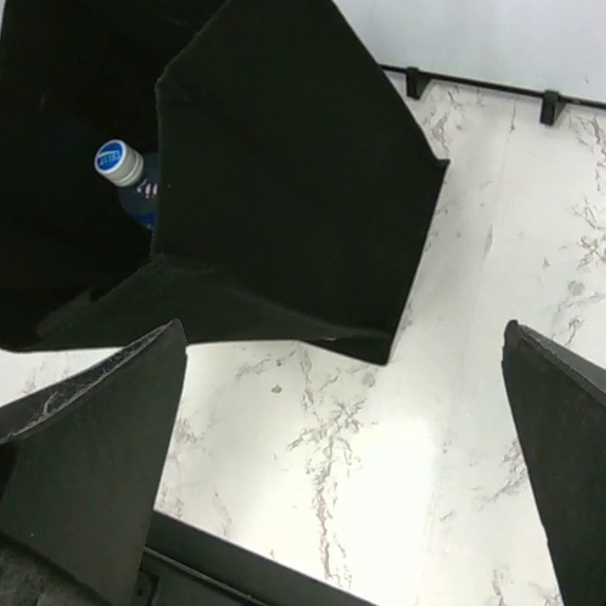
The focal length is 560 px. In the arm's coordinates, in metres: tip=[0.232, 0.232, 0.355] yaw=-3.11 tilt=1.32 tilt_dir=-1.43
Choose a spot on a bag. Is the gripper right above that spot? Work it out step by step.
Bag: at (210, 53)
Where the gripper would land: (517, 456)
Error right in the image ~ -0.098 m
Error up in the image ~ 0.185 m
Image right, in the arm's axes = (cos(yaw), sin(yaw)) = (cos(-3.11), sin(-3.11)) = (-1.000, -0.032)
Image up, in the arm's axes = (-sin(yaw), cos(yaw)) = (0.032, -1.000)
Move = error right * image right + error up * image up = -0.098 * (-1.000, -0.032) + 0.185 * (0.032, -1.000) = (0.104, -0.182) m
Target = tip + move = (0.232, 0.232) + (0.104, -0.182) = (0.336, 0.050) m
Distance to move = sqrt(0.104**2 + (-0.182)**2) = 0.210 m
Lined up (within 0.02 m)? 0.210 >= 0.02, so no
